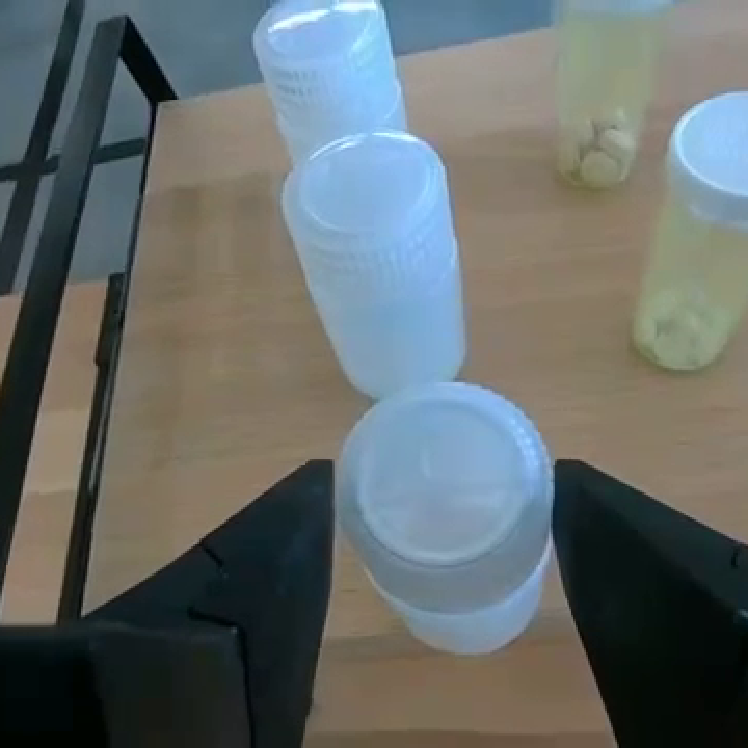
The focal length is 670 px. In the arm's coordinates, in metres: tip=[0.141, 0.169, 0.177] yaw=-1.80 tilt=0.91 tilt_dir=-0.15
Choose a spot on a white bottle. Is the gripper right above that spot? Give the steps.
White bottle: at (441, 510)
Spot straight below the gripper: (440, 497)
Error right in the image ≈ 0.001 m
Error up in the image ≈ -0.008 m
Image right, in the arm's axes = (cos(yaw), sin(yaw)) = (cos(-1.80), sin(-1.80)) = (-0.227, -0.974)
Image up, in the arm's axes = (-sin(yaw), cos(yaw)) = (0.974, -0.227)
Move = error right × image right + error up × image up = 0.001 × (-0.227, -0.974) + (-0.008) × (0.974, -0.227) = (-0.008, 0.001) m
Goal = tip + move = (0.141, 0.169) + (-0.008, 0.001) = (0.133, 0.170) m
Length of the move = √((-0.008)² + 0.001²) = 0.008 m
Lined up (within 0.02 m)? 0.008 < 0.02, so yes
